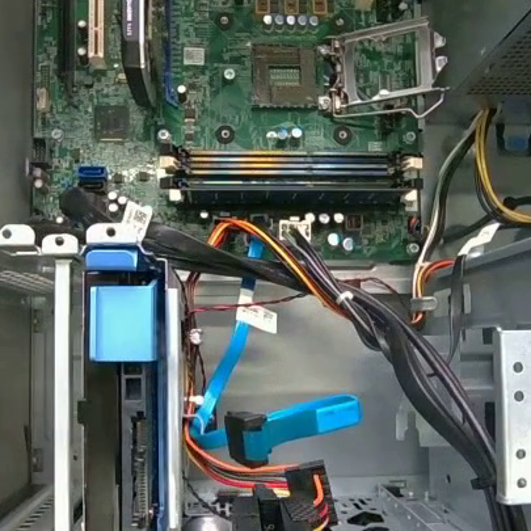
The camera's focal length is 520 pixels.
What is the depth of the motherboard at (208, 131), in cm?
32.9
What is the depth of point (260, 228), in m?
0.283
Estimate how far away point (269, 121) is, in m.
0.329
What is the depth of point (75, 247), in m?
0.180
